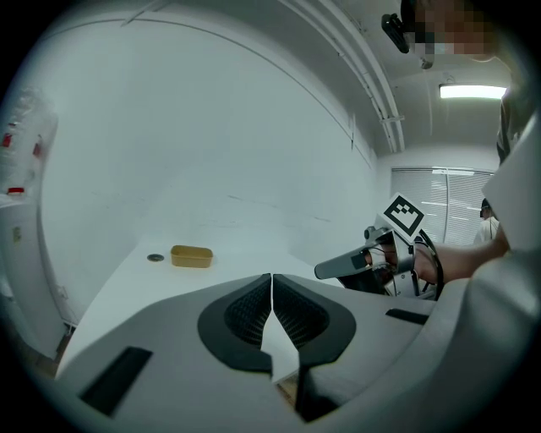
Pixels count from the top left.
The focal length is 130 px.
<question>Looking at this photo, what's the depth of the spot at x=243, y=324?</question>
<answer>approx. 6.8 centimeters</answer>
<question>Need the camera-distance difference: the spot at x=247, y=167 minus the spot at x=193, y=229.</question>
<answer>approx. 12.9 centimeters</answer>
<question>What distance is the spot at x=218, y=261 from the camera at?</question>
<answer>approx. 55.7 centimeters</answer>
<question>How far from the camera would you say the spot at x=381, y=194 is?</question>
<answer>approx. 232.9 centimeters</answer>
